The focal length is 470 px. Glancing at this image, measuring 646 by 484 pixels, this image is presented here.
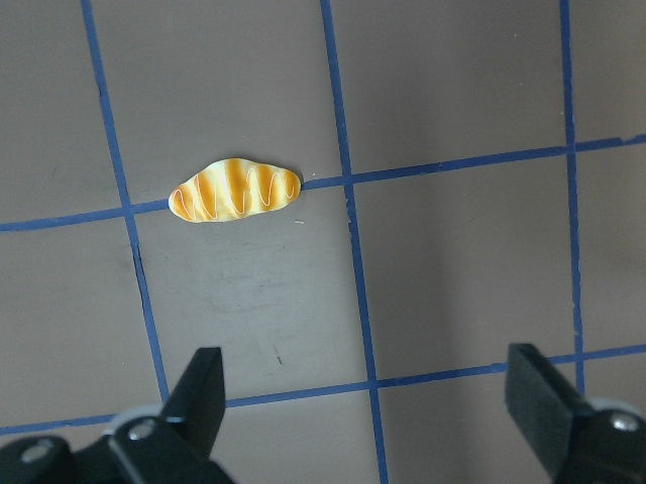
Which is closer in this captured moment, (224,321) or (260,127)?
(260,127)

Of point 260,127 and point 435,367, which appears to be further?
point 435,367

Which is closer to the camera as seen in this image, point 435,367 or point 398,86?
point 398,86

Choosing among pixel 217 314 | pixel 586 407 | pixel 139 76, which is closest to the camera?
pixel 586 407

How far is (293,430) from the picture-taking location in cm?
55.8

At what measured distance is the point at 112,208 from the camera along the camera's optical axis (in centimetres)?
51.0

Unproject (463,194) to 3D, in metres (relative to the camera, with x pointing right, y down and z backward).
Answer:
(0.143, -0.050, -0.511)

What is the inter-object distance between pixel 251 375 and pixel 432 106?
1.184 feet

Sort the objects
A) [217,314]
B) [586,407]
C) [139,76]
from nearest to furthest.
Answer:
[586,407] < [139,76] < [217,314]

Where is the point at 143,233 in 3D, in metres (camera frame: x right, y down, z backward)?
(-0.205, -0.008, -0.516)

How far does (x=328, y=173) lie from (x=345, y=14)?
0.16 metres

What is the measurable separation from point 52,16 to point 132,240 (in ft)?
0.79

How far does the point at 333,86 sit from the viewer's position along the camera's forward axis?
490 mm

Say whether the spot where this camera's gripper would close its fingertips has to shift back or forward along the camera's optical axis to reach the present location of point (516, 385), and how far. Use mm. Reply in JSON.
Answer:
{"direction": "back", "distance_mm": 22}

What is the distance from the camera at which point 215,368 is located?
13.2 centimetres

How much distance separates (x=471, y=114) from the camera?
49.6 cm

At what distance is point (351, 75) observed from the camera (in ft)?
1.60

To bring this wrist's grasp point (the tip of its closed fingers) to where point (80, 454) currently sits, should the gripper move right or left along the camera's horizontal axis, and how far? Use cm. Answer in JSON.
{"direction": "left", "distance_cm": 6.4}

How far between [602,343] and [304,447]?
14.45 inches

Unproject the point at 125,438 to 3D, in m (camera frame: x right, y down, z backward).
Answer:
(-0.042, 0.040, -0.095)

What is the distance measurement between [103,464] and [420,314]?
0.46m

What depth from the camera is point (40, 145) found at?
0.50m

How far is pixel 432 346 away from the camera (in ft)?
1.78

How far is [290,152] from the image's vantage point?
50.2 centimetres

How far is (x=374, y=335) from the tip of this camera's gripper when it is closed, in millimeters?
388

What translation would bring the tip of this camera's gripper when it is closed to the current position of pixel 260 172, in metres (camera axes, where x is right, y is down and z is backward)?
(-0.084, -0.108, -0.325)

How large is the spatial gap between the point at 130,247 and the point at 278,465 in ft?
1.01
